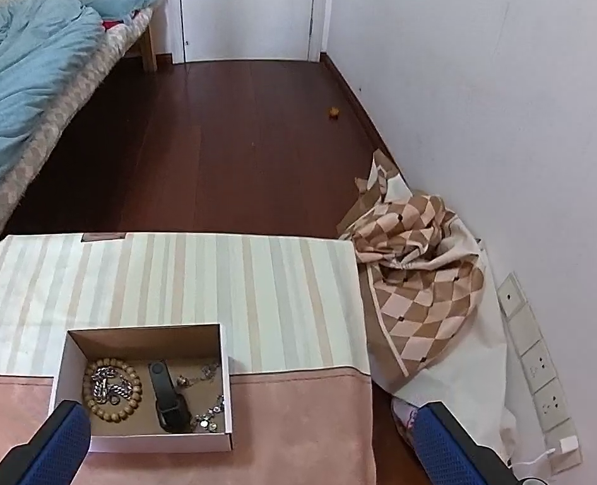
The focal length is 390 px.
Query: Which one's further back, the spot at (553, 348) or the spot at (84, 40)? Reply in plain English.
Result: The spot at (84, 40) is the farther one.
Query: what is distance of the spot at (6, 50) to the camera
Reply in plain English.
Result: Its depth is about 1051 mm.
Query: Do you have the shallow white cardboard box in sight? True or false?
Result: true
